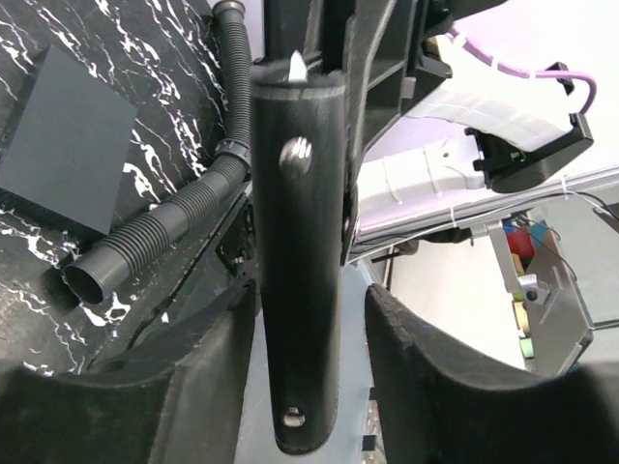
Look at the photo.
Need depth of the point at <608, 221> from the camera. Use metres.
The point at <608, 221> sits about 0.704 m away.
Determine whether the point at <571, 299> is positioned farther from the camera than the point at <308, 132>.
yes
Is the camera closer to the point at <103, 350> than to the point at <544, 199>?
yes
